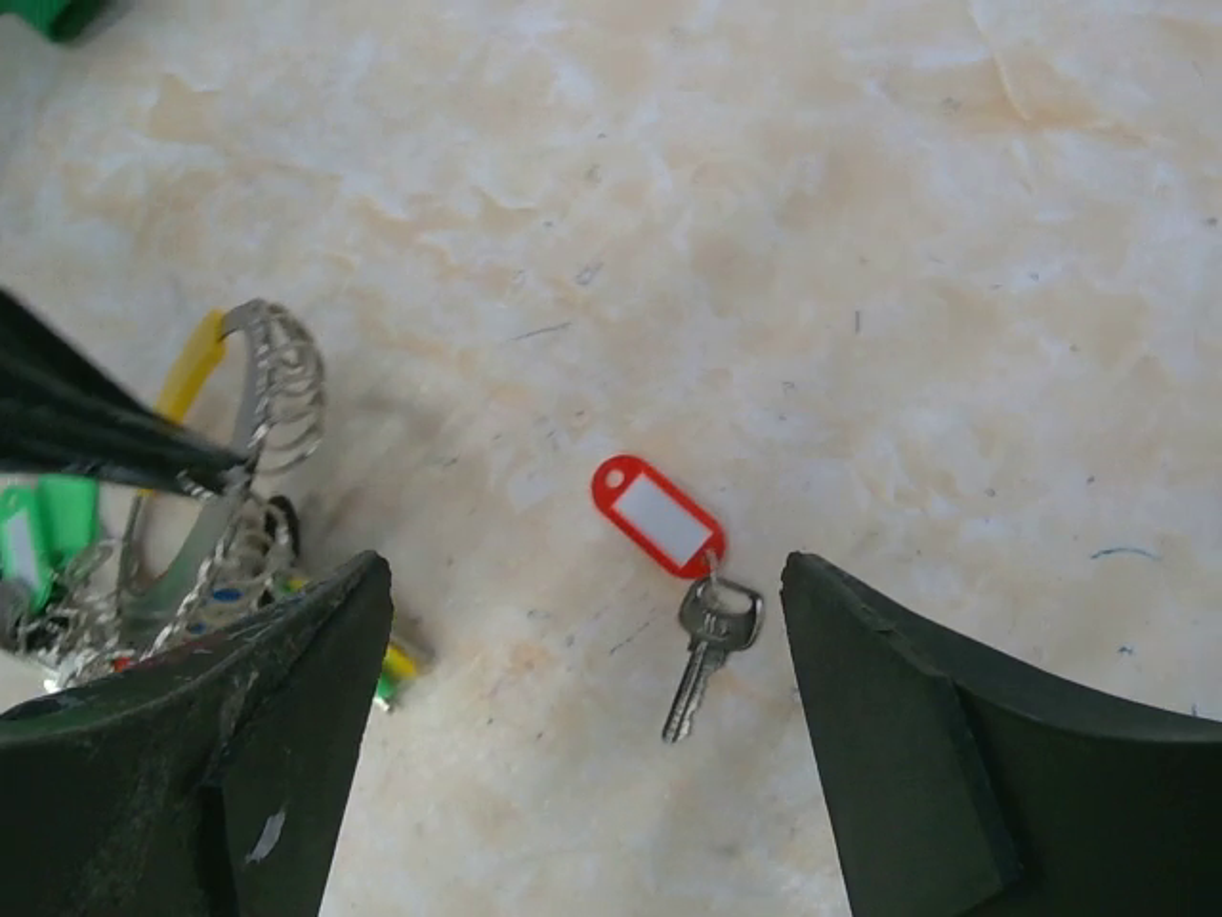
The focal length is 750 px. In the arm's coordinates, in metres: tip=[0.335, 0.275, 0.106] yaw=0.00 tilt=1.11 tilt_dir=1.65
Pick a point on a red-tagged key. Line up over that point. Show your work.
Red-tagged key: pixel (652, 511)
Going straight down, the gripper lands at: (638, 594)
Error right in the picture ≈ 0.005 m
Error up in the picture ≈ 0.027 m
Picture right, in the arm's axes = (cos(yaw), sin(yaw)) = (cos(0.00), sin(0.00)) = (1.000, 0.000)
Picture up, in the arm's axes = (-sin(yaw), cos(yaw)) = (0.000, 1.000)
Move = error right × picture right + error up × picture up = 0.005 × (1.000, 0.000) + 0.027 × (0.000, 1.000) = (0.005, 0.027) m
Target = tip + move = (0.335, 0.275) + (0.005, 0.027) = (0.340, 0.302) m
Distance to move = √(0.005² + 0.027²) = 0.027 m
Lined up already (within 0.02 m)? 0.027 ≥ 0.02, so no
